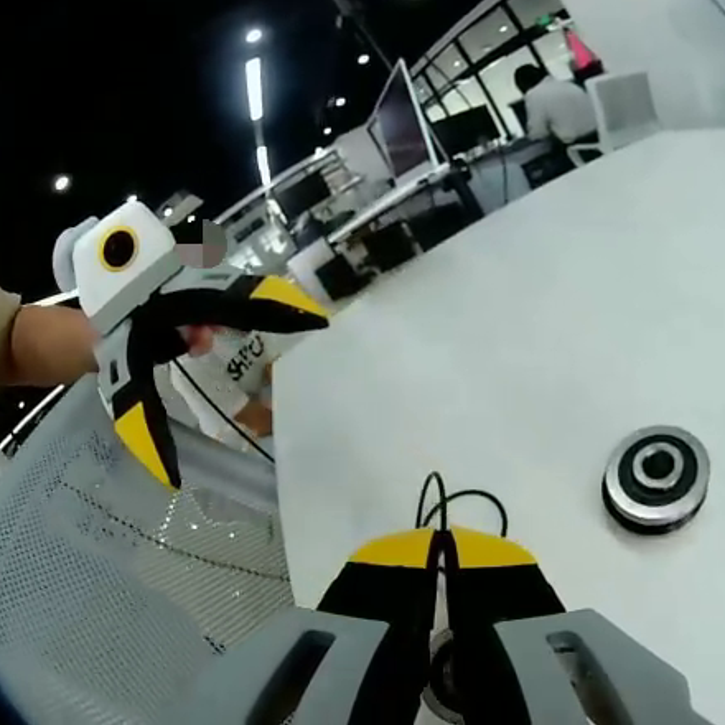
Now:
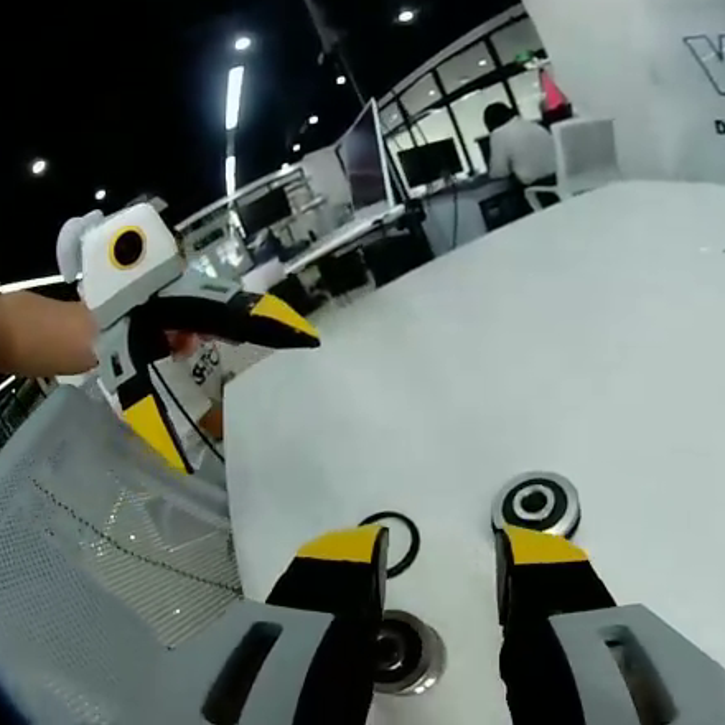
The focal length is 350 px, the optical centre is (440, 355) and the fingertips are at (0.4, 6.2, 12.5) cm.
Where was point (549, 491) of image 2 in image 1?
[676, 452]
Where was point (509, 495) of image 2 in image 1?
[627, 456]
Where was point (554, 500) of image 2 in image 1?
[683, 463]
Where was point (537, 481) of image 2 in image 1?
[661, 438]
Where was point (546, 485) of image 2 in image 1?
[672, 443]
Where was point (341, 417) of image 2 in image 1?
[397, 389]
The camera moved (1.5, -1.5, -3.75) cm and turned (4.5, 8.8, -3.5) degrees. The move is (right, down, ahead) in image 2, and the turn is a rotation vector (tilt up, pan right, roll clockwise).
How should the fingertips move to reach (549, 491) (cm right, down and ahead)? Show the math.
Match in image 1: (676, 452)
Lens distortion: too large to triangulate
Depth ≈ 14.9 cm
Right of the camera ≈ 5.1 cm
Down from the camera ≈ 6.4 cm
Offset = (right, down, depth) − fingertips = (5.1, 6.4, 14.9) − (0.4, 6.2, 12.5) = (4.7, 0.2, 2.4) cm
Would the fingertips close on that exact spot? no
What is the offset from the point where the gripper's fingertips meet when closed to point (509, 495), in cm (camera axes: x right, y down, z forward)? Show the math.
Match in image 1: (627, 456)
Lens distortion: too large to triangulate
Depth ≈ 15.8 cm
Right of the camera ≈ 3.4 cm
Down from the camera ≈ 6.8 cm
Offset = (right, down, depth) − fingertips = (3.4, 6.8, 15.8) − (0.4, 6.2, 12.5) = (3.0, 0.6, 3.3) cm
Would the fingertips close on that exact spot? no
